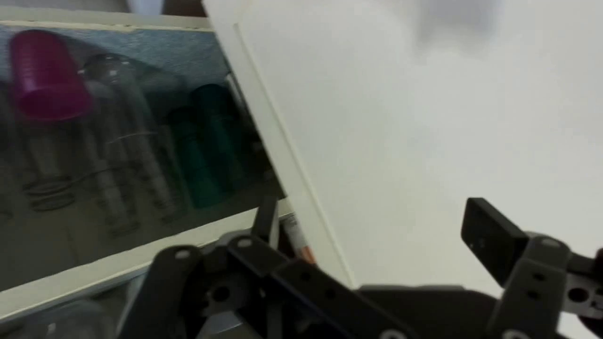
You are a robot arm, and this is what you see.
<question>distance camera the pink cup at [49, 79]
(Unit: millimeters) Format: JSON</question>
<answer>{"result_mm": 378}</answer>
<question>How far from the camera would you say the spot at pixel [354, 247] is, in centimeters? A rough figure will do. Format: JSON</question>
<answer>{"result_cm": 39}</answer>
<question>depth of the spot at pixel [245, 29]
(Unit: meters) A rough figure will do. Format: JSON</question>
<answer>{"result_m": 0.44}</answer>
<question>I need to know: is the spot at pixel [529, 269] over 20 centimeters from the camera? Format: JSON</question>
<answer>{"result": false}</answer>
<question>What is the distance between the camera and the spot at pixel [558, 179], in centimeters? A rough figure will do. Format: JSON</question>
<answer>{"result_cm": 24}</answer>
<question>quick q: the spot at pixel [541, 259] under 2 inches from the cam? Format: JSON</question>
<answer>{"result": false}</answer>
